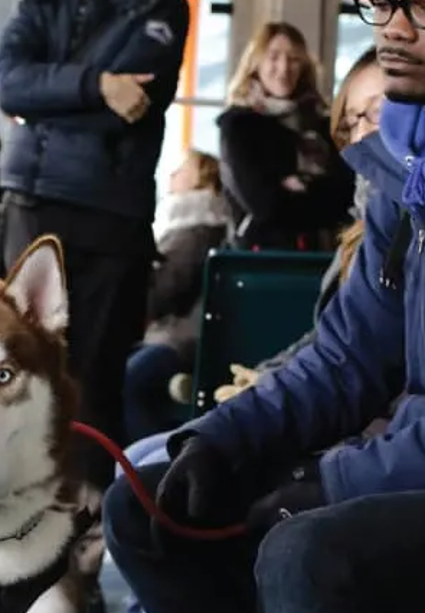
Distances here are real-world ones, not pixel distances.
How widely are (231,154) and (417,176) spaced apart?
295cm

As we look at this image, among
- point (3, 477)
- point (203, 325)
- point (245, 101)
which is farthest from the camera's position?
point (245, 101)

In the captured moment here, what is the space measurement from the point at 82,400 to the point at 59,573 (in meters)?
2.33

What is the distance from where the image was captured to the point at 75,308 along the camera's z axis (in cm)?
484

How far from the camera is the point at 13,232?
4815 millimetres

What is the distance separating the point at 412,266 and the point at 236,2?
5.73 m

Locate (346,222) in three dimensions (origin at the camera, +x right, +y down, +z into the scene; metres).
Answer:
(0.44, -0.28, 5.63)

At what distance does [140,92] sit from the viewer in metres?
4.74

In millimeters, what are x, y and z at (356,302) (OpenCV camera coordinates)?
(244, -6, 2894)

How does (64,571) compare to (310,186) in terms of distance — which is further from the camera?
(310,186)

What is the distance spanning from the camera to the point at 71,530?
8.41ft

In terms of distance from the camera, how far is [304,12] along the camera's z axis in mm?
8116

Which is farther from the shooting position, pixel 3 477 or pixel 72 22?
pixel 72 22

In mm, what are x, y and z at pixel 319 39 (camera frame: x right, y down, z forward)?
(503, -1263, 8135)

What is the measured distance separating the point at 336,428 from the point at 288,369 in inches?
5.3

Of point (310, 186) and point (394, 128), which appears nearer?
point (394, 128)

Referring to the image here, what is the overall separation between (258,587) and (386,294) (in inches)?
24.9

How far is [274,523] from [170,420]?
3.78 m

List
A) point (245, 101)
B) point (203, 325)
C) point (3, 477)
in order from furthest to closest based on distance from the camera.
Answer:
point (245, 101) → point (203, 325) → point (3, 477)

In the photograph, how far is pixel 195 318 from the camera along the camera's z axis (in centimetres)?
664

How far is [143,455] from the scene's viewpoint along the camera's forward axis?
4657mm

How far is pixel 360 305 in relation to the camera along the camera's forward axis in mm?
2888

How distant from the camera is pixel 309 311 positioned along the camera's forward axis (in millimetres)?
4884
